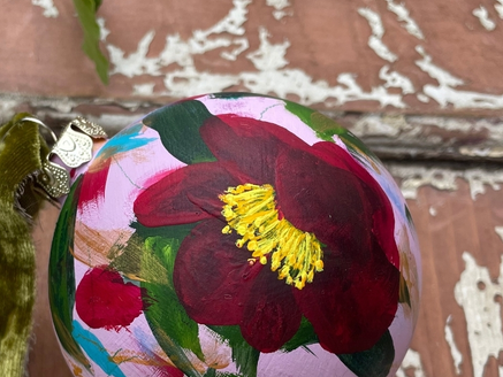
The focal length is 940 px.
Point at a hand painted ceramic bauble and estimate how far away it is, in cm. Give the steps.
Position in the image: (233, 276)
Edge pixels: (60, 341), (409, 214)
Size in the image = sqrt((409 - 60)**2 + (341 - 214)**2) = 371 px
Real size ~ 7.8 cm
Depth = focal length * real size / size in the image = 940 * 7.8 / 371 = 19.8 cm
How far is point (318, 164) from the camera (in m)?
0.198
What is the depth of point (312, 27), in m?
0.295
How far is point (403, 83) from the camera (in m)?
0.289
